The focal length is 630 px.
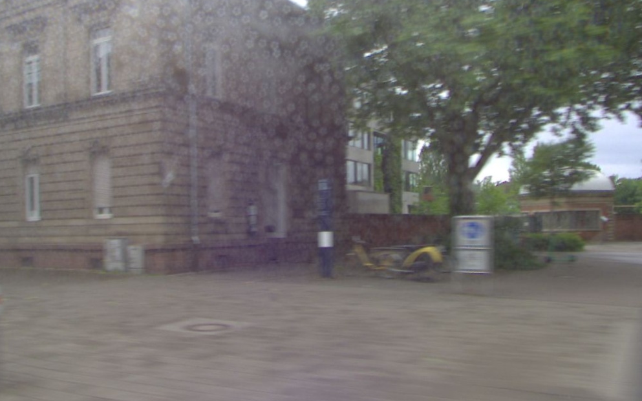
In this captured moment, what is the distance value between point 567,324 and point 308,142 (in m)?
17.3

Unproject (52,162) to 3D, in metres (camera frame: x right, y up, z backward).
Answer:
(-9.14, 1.27, -20.82)

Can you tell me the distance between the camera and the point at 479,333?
958cm

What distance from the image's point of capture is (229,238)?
21.5 metres

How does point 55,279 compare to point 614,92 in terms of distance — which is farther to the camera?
point 614,92

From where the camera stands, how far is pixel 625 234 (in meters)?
47.5

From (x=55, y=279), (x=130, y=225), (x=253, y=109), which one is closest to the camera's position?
(x=55, y=279)

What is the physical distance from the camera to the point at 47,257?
20.8 meters

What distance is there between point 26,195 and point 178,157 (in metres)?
6.77

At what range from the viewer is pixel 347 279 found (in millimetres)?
18048

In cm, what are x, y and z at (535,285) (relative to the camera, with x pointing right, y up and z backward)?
(561, -219, -1744)

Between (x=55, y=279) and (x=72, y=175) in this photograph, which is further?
(x=72, y=175)

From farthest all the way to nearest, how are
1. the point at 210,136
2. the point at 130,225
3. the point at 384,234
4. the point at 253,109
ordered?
1. the point at 384,234
2. the point at 253,109
3. the point at 210,136
4. the point at 130,225

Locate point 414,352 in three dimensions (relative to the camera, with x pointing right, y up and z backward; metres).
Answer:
(1.17, -1.85, -8.09)

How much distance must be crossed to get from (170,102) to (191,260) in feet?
15.4

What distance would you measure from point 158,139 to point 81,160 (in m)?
3.40

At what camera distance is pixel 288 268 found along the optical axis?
2140 centimetres

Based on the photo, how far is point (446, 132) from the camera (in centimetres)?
2878

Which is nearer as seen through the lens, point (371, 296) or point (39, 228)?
point (371, 296)

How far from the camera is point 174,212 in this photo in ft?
62.0

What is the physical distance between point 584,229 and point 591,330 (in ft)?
124

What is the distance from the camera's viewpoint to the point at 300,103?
87.1 feet

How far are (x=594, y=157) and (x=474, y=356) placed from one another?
107ft
